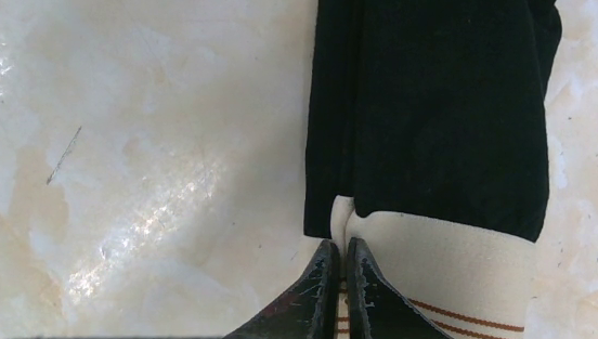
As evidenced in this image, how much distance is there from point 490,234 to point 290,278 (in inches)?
2.70

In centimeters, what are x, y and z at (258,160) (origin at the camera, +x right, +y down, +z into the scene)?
(-1.3, -0.3, 15.6)

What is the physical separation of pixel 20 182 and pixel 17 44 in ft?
0.133

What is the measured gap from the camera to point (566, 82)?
16.4cm

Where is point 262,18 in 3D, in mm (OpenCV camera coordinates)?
(-11, -48, 154)

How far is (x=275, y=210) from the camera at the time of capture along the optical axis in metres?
0.157

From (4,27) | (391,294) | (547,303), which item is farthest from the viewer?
(547,303)

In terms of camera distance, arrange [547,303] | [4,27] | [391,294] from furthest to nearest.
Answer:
1. [547,303]
2. [4,27]
3. [391,294]

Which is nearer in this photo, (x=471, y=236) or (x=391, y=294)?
(x=391, y=294)

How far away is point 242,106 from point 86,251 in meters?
0.066

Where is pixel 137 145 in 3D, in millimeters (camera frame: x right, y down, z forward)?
(-49, -7, 153)

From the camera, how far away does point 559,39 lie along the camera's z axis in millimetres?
161

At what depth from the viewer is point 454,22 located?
0.151 metres

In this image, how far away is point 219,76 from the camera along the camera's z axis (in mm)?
154

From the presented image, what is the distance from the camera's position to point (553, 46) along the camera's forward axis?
0.161 m

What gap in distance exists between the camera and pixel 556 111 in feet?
0.539

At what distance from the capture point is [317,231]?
0.157 m

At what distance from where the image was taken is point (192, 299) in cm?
15.6

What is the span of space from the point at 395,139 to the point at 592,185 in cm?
8.4

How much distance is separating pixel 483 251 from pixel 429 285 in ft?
0.070

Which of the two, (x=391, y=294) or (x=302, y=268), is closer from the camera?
(x=391, y=294)

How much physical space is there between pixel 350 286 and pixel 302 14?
0.299ft
